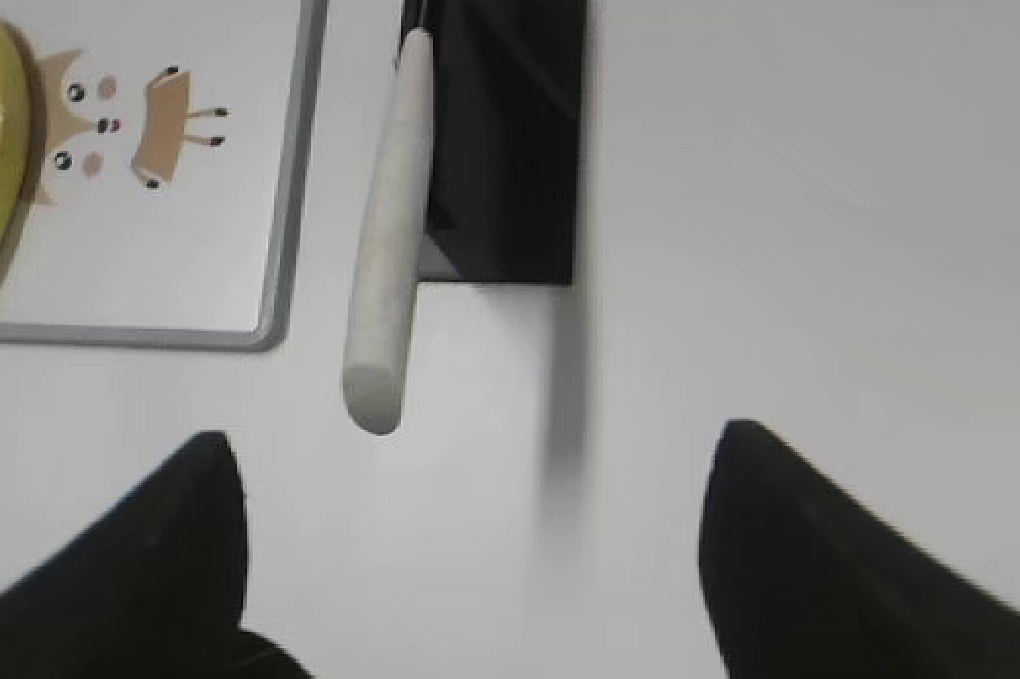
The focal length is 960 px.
Tell me how far into the scene the black stand at (x=510, y=34) sits, measured from the camera.
Answer: approx. 37.9 centimetres
Set the gripper width for the handle at (x=384, y=294): how wide is it?
Answer: approx. 1.8 centimetres
Give the true size of the handle at (x=384, y=294) along its longest axis.
Answer: approx. 13.4 centimetres
